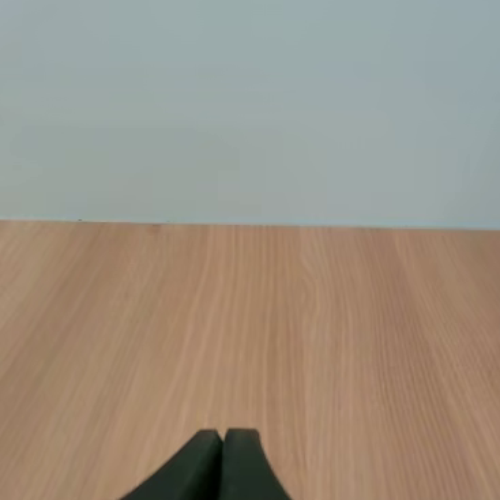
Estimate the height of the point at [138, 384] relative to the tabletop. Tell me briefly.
Its height is 0 millimetres.

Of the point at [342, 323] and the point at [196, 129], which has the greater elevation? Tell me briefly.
It's the point at [196, 129].

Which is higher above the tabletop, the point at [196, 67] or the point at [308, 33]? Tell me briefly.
The point at [308, 33] is higher.

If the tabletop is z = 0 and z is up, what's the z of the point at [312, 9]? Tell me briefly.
Its height is 178 millimetres.

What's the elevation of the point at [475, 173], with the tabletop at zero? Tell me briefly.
Its height is 55 millimetres.

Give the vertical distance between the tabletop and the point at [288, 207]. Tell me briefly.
It's 17 millimetres up.

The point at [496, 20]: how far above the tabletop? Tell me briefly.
Its height is 176 millimetres.

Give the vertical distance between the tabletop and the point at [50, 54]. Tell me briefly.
It's 143 millimetres up.

